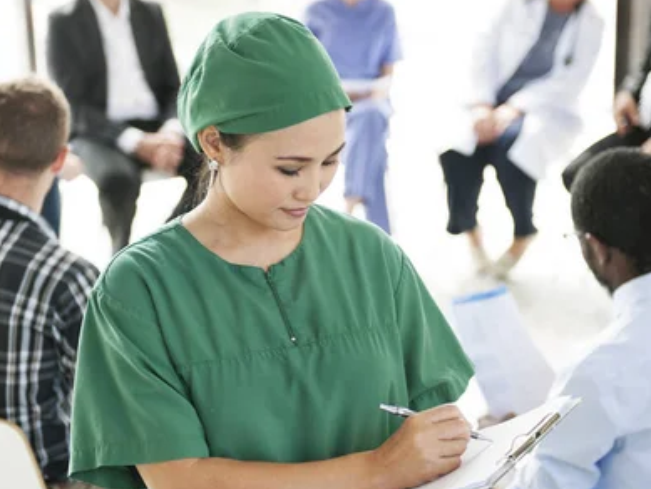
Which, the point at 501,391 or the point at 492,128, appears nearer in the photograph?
the point at 501,391

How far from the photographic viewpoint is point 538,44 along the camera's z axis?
14.5 ft

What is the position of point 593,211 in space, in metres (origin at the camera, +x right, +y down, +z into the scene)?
(0.47, -0.06, 1.77)

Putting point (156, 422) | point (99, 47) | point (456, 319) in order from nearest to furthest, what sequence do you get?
1. point (156, 422)
2. point (456, 319)
3. point (99, 47)

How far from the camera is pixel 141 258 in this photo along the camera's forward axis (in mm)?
1245

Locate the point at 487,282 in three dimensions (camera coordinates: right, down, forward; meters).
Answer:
(0.72, 0.17, 4.49)

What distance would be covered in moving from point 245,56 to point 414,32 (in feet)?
20.6

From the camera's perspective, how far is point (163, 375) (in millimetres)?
1211

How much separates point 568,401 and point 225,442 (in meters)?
0.46

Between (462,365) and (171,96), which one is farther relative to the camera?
(171,96)

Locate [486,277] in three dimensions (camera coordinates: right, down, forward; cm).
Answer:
(73, 15, 456)

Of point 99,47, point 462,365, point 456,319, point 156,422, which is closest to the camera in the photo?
point 156,422

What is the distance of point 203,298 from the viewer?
1249 mm

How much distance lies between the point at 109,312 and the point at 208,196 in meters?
0.21

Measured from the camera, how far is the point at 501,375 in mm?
2065

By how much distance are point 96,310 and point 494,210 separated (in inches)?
170

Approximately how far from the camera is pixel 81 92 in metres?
4.13

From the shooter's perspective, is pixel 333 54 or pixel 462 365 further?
pixel 333 54

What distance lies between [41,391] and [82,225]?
346 cm

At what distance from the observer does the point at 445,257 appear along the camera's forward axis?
4826mm

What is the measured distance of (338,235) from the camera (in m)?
1.38

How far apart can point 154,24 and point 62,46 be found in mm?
394

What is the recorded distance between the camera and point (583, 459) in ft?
5.43
